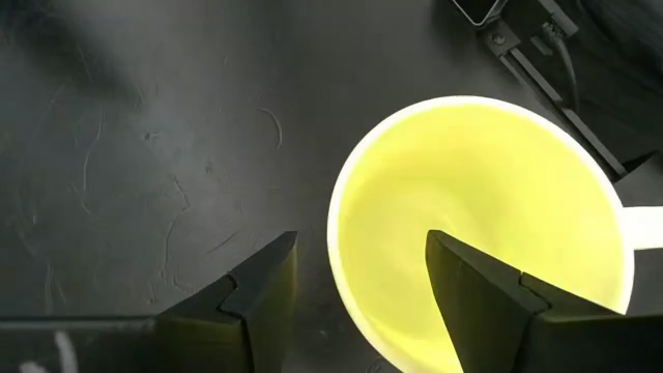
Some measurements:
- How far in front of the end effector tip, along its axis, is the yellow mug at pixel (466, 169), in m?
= 0.036
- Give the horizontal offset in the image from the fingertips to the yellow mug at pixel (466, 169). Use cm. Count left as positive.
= -4.4
